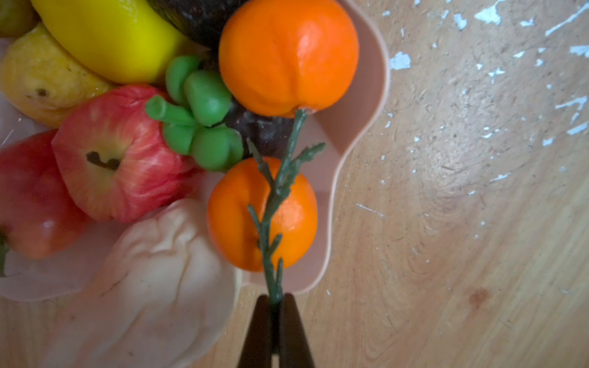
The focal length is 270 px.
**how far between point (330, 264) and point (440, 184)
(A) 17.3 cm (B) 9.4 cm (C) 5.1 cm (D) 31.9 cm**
(B)

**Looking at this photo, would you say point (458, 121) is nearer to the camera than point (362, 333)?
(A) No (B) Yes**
(B)

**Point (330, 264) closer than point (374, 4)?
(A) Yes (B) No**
(B)

